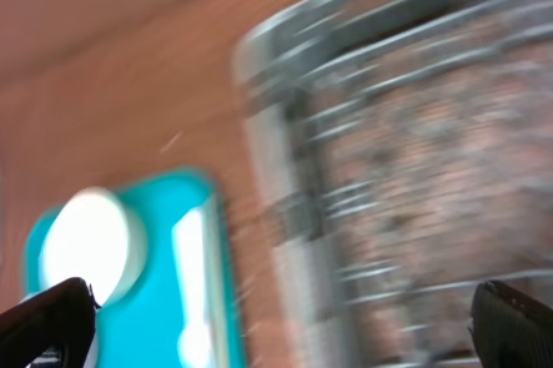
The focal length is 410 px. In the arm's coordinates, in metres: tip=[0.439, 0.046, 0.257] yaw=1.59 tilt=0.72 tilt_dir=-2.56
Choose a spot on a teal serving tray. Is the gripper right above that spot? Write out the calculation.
Teal serving tray: at (140, 322)
Spot straight below the gripper: (418, 244)
Offset right in the image ≈ -0.297 m
Offset up in the image ≈ -0.095 m
Image right, in the arm's axes = (cos(yaw), sin(yaw)) = (cos(1.59), sin(1.59)) = (-0.019, 1.000)
Image up, in the arm's axes = (-sin(yaw), cos(yaw)) = (-1.000, -0.019)
Move = offset right × image right + offset up × image up = -0.297 × (-0.019, 1.000) + (-0.095) × (-1.000, -0.019) = (0.101, -0.295) m
Target = tip + move = (0.439, 0.046) + (0.101, -0.295) = (0.540, -0.249) m
Distance to move = √(0.101² + (-0.295)²) = 0.312 m
Lined up (within 0.02 m)? 0.312 ≥ 0.02, so no
